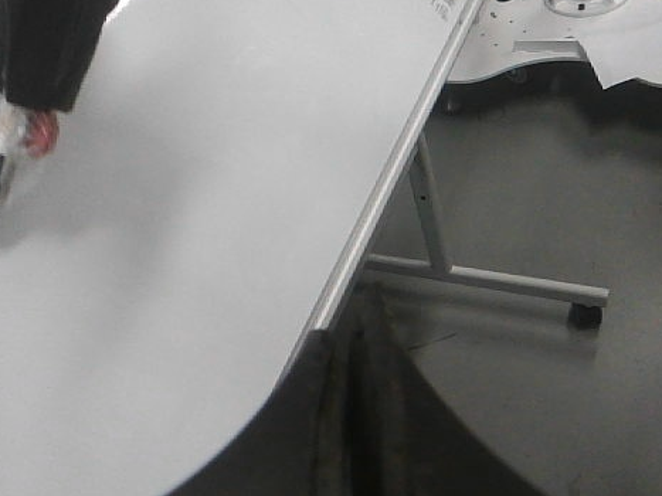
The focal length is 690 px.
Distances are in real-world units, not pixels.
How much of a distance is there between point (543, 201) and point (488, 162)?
18.1 centimetres

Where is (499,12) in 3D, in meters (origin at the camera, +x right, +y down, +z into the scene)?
(0.435, -0.608, 1.762)

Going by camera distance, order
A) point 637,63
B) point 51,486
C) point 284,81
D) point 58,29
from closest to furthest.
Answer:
point 58,29 < point 51,486 < point 284,81 < point 637,63

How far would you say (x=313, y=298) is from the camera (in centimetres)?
52.0

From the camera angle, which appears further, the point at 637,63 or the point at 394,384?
the point at 637,63

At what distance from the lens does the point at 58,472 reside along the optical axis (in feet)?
1.286

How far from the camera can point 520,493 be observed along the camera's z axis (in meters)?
0.072

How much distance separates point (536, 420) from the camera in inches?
45.20

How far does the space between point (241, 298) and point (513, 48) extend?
4.505 ft

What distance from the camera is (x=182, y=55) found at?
48.6 cm

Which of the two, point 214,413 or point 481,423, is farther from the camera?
point 481,423

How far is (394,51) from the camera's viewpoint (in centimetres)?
64.2

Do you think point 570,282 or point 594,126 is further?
point 594,126

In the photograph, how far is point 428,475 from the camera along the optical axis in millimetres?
76

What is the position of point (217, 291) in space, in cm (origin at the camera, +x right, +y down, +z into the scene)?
(-7.6, 2.9, 47.1)

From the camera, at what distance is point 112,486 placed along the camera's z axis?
0.408 metres

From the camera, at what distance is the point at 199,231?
0.470m

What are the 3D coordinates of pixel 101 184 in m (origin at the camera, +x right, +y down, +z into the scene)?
(-0.142, -0.039, 0.437)

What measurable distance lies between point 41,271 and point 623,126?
4.714ft

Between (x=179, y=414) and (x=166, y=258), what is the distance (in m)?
0.098

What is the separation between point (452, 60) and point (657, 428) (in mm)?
711

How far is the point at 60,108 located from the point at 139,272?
116 mm

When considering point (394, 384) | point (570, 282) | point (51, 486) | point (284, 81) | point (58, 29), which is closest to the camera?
point (394, 384)
